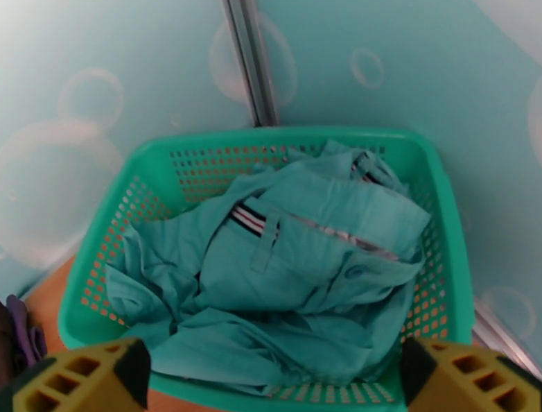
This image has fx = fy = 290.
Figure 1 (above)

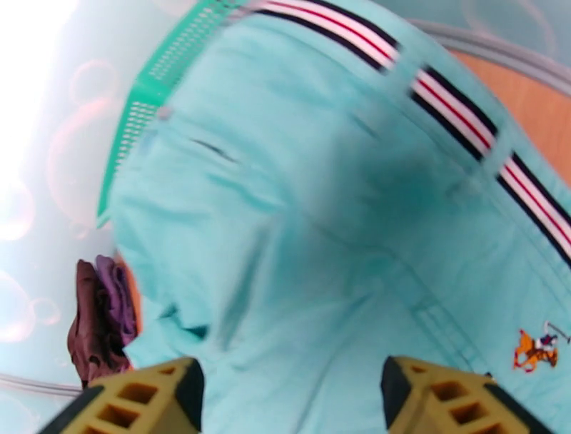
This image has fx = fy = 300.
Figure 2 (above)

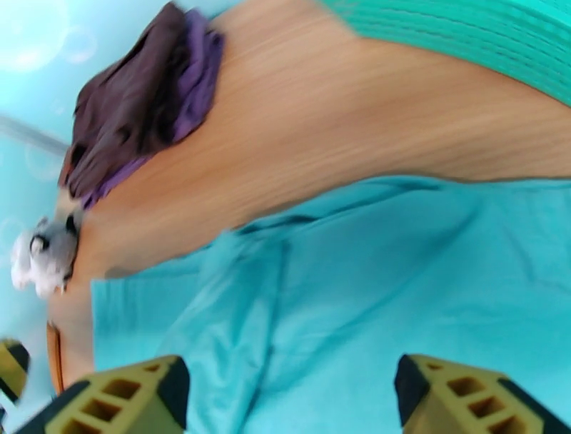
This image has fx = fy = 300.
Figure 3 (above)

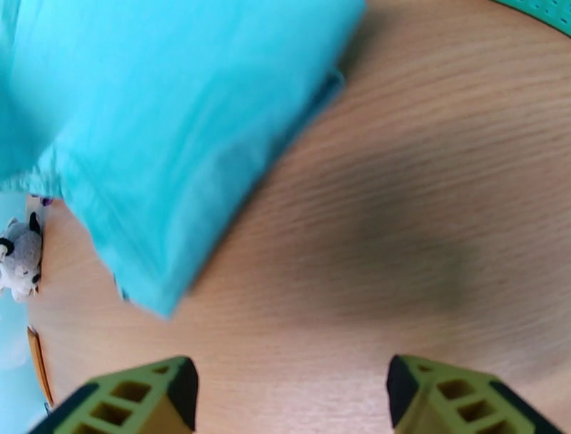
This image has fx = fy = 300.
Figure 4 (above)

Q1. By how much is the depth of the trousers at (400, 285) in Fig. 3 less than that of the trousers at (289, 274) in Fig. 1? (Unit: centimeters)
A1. 6

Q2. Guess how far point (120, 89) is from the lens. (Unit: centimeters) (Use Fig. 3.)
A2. 30

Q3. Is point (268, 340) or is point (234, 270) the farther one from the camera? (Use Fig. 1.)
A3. point (234, 270)

